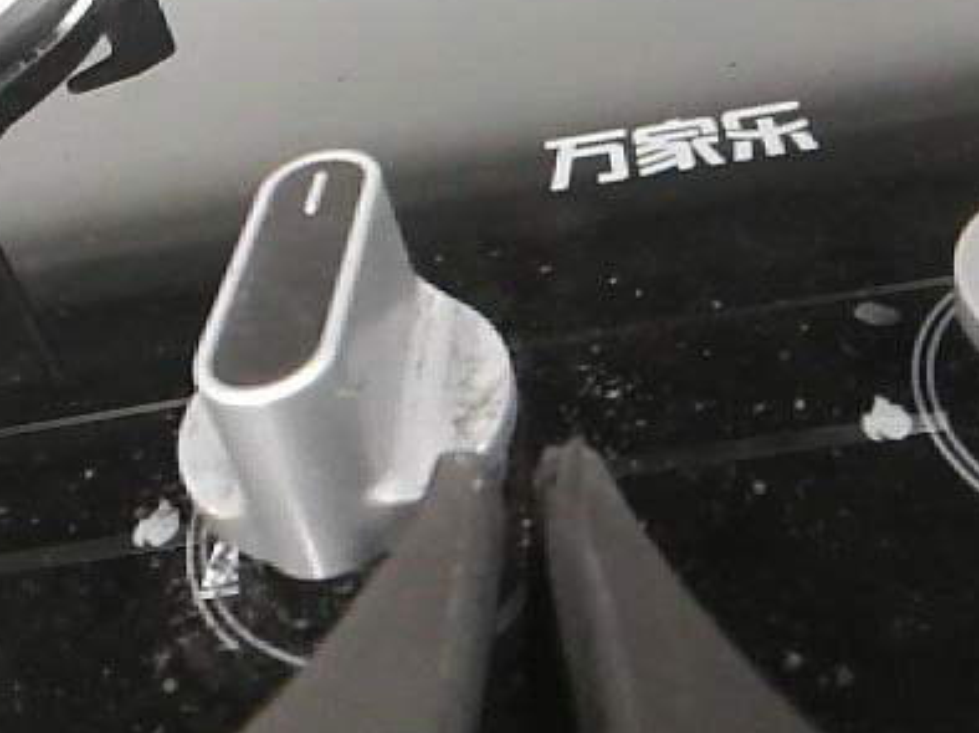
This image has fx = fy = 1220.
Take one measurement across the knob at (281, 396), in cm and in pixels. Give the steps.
True span ≈ 3.9 cm
Endpoints: (182, 467), (433, 288)
Span in pixels = √((433 − 182)² + (467 − 288)²) = 308 px
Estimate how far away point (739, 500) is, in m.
0.156
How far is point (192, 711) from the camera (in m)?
0.146
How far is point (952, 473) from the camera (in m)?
0.154
